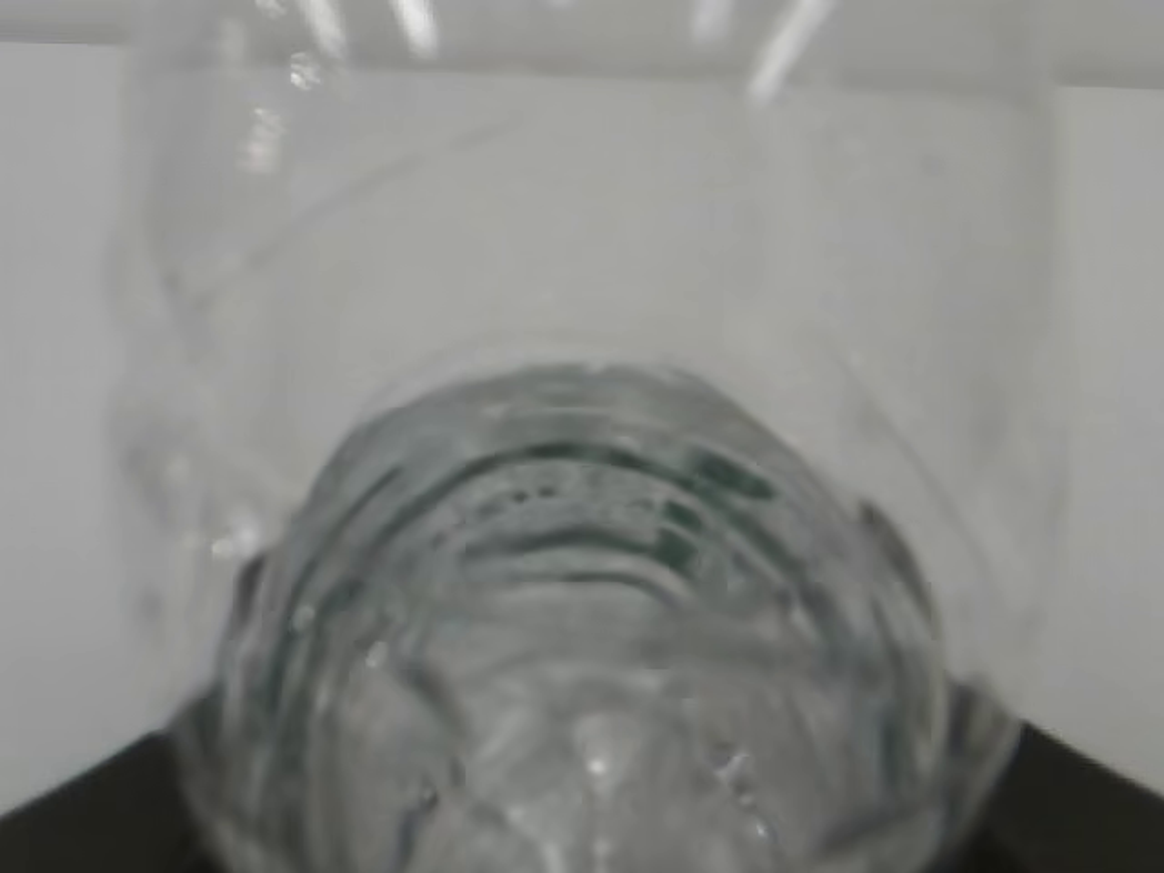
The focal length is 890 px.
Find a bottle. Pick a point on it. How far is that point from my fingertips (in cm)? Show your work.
Where the fingertips would meet: pixel (577, 591), depth ≈ 12.1 cm
Bottle: pixel (455, 280), depth ≈ 27.3 cm
Ahead = object depth - fingertip depth = 27.3 - 12.1 = 15.2 cm
Right of the fingertips ≈ -3.9 cm
Down from the fingertips ≈ -6.3 cm
Distance = √(ahead² + right² + down²) = √(15.2² + (-3.9)² + (-6.3)²) = 16.9 cm
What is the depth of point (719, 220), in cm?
29.1
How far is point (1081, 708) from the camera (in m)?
0.157
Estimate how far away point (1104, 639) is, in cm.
16.7
